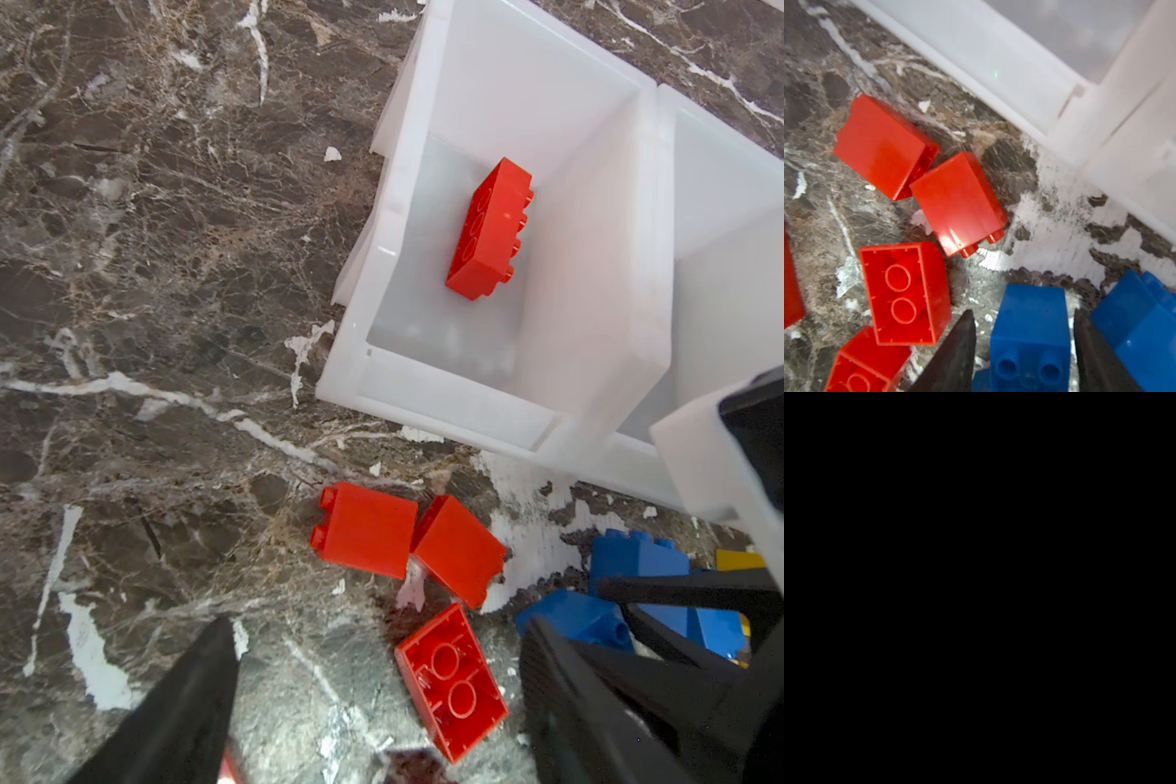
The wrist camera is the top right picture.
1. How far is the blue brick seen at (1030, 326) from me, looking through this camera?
9.0 cm
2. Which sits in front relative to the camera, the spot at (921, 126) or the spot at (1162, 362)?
the spot at (1162, 362)
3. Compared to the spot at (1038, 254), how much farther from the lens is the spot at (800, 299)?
5.2 cm
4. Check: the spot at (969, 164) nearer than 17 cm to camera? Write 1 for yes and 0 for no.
1
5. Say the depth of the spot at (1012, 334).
8.7 cm
